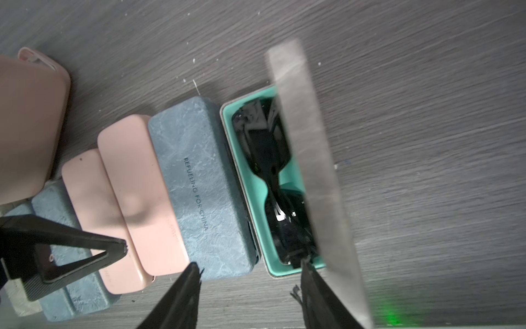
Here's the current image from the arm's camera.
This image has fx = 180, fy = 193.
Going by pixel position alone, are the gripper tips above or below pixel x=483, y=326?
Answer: above
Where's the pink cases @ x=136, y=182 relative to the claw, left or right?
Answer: left
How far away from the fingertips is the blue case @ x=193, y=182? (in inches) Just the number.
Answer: 4
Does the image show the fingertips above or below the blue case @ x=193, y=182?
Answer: below
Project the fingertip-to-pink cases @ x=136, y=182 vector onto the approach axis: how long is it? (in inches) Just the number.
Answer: 4
